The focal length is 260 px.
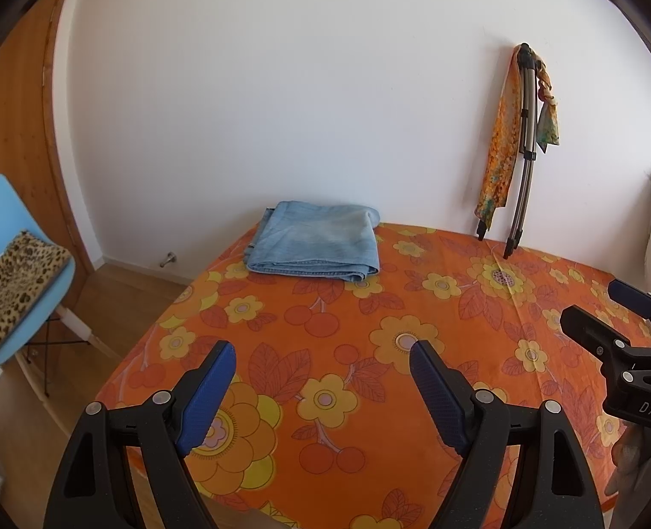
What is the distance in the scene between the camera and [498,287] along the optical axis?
0.44 metres

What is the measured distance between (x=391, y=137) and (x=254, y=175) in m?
0.38

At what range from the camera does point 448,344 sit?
1.097 ft

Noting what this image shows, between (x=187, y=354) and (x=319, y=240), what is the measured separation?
1.076 feet

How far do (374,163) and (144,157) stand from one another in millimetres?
817

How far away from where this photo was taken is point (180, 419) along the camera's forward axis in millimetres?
60

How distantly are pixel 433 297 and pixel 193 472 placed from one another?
43.3 centimetres

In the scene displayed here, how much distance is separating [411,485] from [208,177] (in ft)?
2.84

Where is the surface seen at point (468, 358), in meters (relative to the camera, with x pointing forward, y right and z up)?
(0.310, 0.199, -0.128)

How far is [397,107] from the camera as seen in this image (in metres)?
0.51

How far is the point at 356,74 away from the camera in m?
0.48

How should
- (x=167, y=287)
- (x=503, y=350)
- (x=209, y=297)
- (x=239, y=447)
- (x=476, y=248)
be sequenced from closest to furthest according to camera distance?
1. (x=239, y=447)
2. (x=503, y=350)
3. (x=209, y=297)
4. (x=476, y=248)
5. (x=167, y=287)

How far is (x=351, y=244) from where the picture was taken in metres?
0.50

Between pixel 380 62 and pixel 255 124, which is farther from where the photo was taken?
pixel 255 124

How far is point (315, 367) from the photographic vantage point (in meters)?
0.32

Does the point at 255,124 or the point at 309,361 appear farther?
the point at 255,124

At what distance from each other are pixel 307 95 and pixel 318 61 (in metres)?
0.09

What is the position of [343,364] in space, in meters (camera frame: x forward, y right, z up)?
(0.317, 0.023, -0.128)

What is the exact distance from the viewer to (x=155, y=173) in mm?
775

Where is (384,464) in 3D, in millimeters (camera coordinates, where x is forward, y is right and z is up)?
(204, 60, -201)

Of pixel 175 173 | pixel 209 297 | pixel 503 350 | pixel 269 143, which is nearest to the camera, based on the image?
pixel 503 350

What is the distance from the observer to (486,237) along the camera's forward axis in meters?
0.61

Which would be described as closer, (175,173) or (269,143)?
(269,143)
